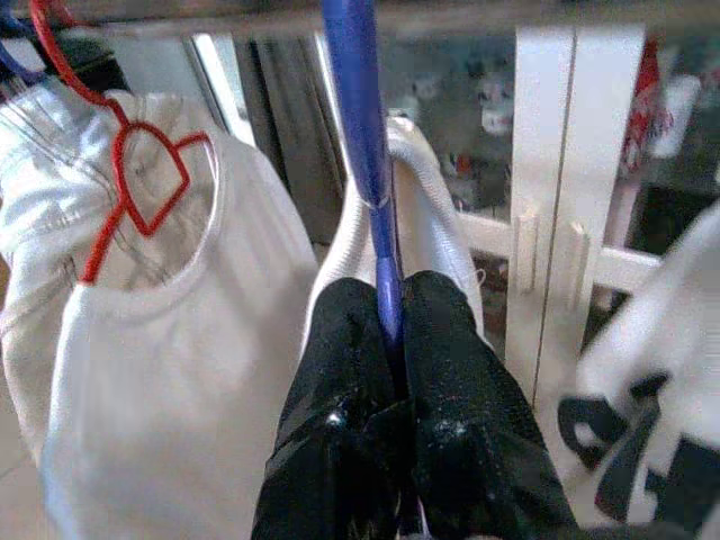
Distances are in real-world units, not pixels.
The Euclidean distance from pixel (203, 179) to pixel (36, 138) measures 120 mm.
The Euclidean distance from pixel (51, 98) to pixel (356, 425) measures 314 mm.
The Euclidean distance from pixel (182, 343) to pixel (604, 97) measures 472 mm.
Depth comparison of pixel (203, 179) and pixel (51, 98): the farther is pixel (203, 179).
